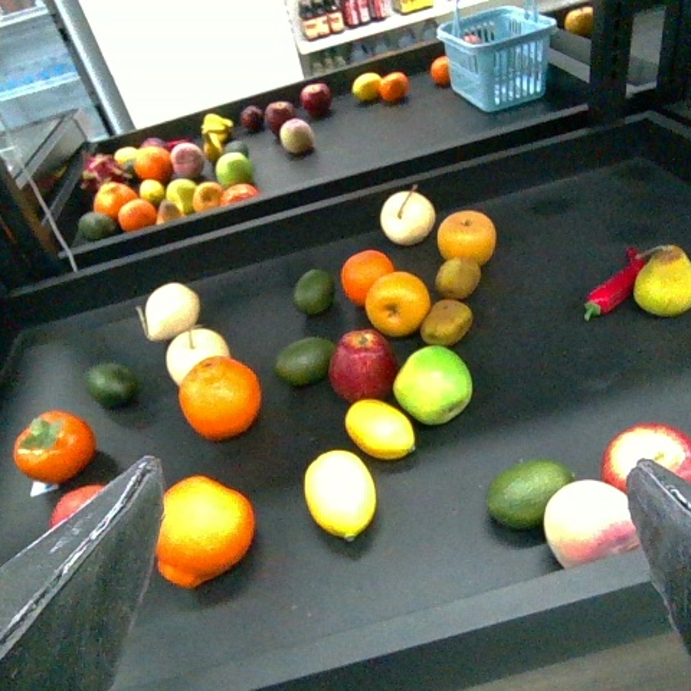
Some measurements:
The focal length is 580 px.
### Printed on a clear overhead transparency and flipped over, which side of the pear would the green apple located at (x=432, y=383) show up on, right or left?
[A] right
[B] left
[A]

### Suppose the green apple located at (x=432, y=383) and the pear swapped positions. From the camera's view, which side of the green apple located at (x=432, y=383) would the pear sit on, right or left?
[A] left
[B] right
[A]

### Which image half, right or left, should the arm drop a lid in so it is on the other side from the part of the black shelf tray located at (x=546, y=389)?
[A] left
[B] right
[A]

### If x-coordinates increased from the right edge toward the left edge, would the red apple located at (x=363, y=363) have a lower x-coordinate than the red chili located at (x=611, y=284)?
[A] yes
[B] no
[B]

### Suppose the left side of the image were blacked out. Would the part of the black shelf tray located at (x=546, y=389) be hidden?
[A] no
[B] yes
[A]

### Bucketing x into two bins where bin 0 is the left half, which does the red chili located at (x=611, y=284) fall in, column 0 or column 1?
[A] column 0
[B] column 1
[B]

